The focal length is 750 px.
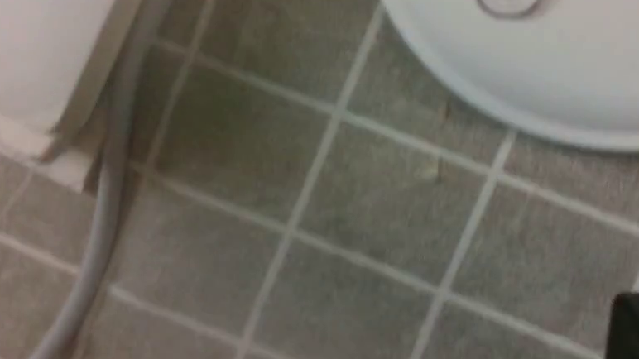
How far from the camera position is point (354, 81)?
0.219m

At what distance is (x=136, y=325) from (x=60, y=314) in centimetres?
2.3

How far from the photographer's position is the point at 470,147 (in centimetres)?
21.4

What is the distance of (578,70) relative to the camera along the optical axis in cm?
18.0

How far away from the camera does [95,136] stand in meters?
0.226

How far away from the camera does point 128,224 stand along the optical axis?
235mm

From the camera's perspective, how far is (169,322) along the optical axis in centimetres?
23.6

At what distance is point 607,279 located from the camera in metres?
0.211

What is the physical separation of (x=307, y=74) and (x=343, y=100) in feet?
0.043

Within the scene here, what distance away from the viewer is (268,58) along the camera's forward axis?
223 millimetres

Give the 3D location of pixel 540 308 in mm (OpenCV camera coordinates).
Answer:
(64, 37, 215)

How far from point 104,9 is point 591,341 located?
16.1 centimetres

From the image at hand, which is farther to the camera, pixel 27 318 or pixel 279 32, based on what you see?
pixel 27 318

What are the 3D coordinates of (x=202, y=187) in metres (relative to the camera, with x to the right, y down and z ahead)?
(-0.035, 0.002, 0.230)

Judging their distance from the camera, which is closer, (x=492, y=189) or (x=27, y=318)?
(x=492, y=189)

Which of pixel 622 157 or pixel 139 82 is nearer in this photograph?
pixel 622 157

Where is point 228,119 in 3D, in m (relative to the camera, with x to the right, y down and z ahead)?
(-0.027, -0.018, 0.227)

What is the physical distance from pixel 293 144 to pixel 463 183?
0.169 ft

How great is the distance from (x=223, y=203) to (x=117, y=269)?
3.9cm

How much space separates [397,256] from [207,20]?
3.56 inches

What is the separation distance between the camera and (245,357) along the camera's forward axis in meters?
0.233
